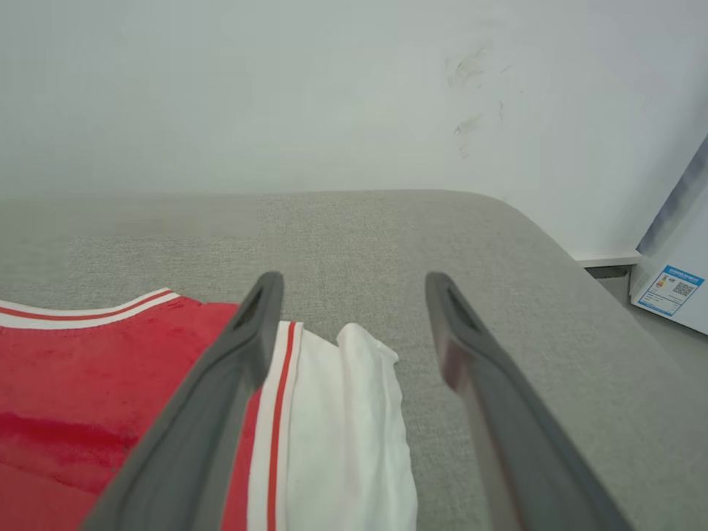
distance from camera to the point at 14,99, in cm? No need to be exact. Use a full sentence.
The camera sees the point at 14,99 at a depth of 45 cm.
Which of these is closer to the viewer: the sticker at pixel 670,290 or the point at 220,281? Use a full sentence.
In this photo, of the sticker at pixel 670,290 and the point at 220,281, the one closer to the camera is the point at 220,281.
Please tell me the depth of the point at 400,95 as seen from the camera. Measure in cm. No need to be exact. Use a full sentence.
Measured from the camera, the point at 400,95 is 54 cm away.
Would you say the point at 471,176 sits under 150 cm away from the camera? Return a boolean.
true
